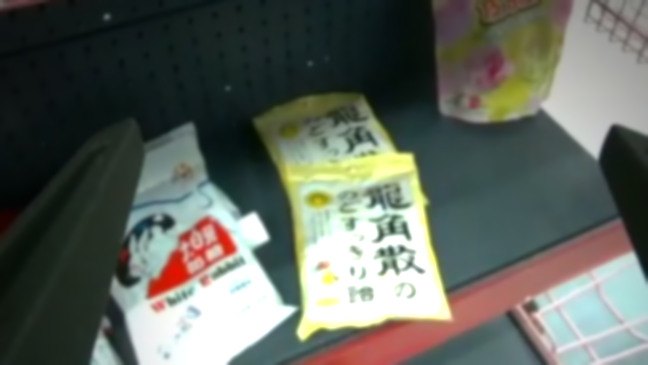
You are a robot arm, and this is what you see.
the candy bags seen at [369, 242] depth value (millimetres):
544
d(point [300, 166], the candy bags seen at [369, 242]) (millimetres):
118
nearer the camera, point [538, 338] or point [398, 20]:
point [398, 20]
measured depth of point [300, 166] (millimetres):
612
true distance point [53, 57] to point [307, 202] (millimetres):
269
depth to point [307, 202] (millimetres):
577
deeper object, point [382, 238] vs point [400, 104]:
point [400, 104]
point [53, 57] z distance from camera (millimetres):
539
